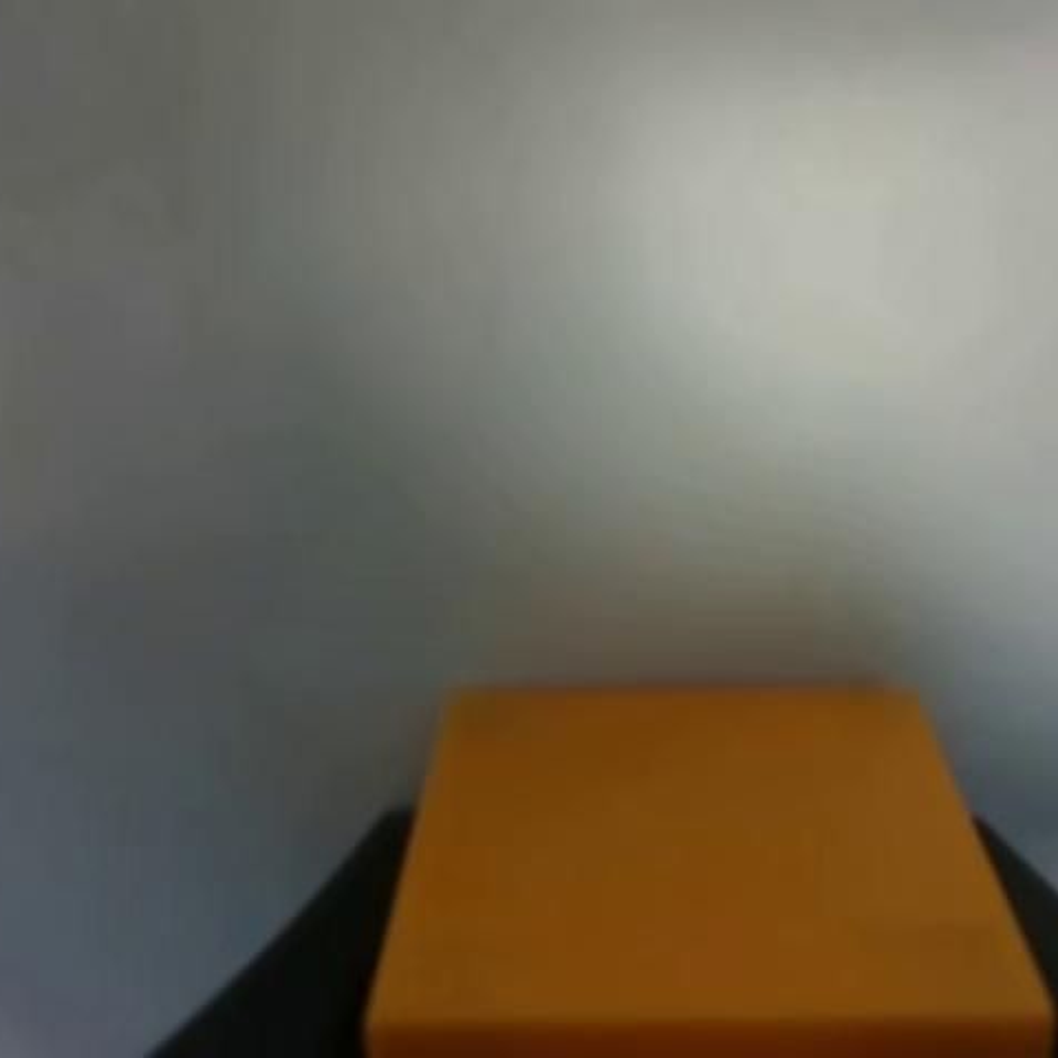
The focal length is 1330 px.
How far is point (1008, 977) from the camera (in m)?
0.089
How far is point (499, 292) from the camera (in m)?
0.105
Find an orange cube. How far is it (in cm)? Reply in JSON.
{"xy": [704, 871], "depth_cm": 9.6}
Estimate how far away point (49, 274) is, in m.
0.102
